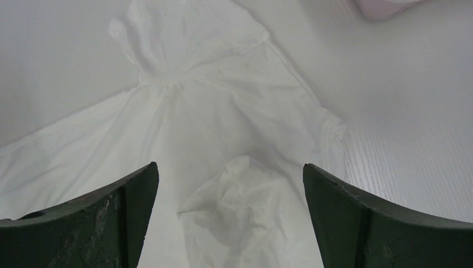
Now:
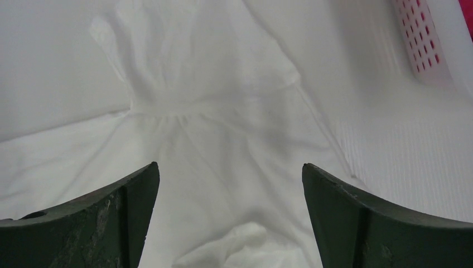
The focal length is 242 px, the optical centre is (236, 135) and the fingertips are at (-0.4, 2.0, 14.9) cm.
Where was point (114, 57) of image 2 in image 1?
[126, 47]
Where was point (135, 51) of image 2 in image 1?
[141, 39]
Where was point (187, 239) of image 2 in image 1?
[188, 186]
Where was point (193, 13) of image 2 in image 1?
[183, 5]
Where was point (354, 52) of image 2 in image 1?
[311, 7]
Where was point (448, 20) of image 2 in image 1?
out of view
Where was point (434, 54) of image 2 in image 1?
out of view
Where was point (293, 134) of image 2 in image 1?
[268, 81]
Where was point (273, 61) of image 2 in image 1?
[247, 27]
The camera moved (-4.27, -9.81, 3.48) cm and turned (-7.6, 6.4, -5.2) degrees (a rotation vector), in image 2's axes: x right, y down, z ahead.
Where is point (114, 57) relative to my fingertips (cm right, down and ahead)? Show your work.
In image 1: (126, 47)
Lens distortion: small
With the camera's turn undone = (126, 47) rotated by (7.6, -6.4, 5.2) degrees = (94, -11)
Parallax in y = -11 − 57 = -68 px
Pixels from centre = -11 − 135 = -146 px
Depth = (focal length × move down − pixels from centre × move ahead) / parallax = (242 × (-9.81) − (-146) × 3.48) / (-68) = (-2374.02 − (-508.08)) / (-68) = -1865.94 / (-68) = 27.4 cm
Right of the camera ≈ -14.1 cm
Down from the camera ≈ -8.9 cm
Offset = (right, down, depth) − fingertips = (-14.1, -8.9, 27.4) − (-0.4, 2.0, 14.9) = (-13.7, -10.9, 12.5) cm
Is that point where the fingertips would close? no
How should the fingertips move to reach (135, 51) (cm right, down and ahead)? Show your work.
In image 1: (141, 39)
Lens distortion: small
With the camera's turn undone = (141, 39) rotated by (7.6, -6.4, 5.2) degrees = (112, -18)
Parallax in y = -18 − 51 = -69 px
Pixels from centre = -18 − 135 = -153 px
Depth = (focal length × move down − pixels from centre × move ahead) / parallax = (242 × (-9.81) − (-153) × 3.48) / (-69) = (-2374.02 − (-532.44)) / (-69) = -1841.58 / (-69) = 26.7 cm
Right of the camera ≈ -11.3 cm
Down from the camera ≈ -9.4 cm
Offset = (right, down, depth) − fingertips = (-11.3, -9.4, 26.7) − (-0.4, 2.0, 14.9) = (-10.9, -11.4, 11.8) cm
Is that point where the fingertips would close? no
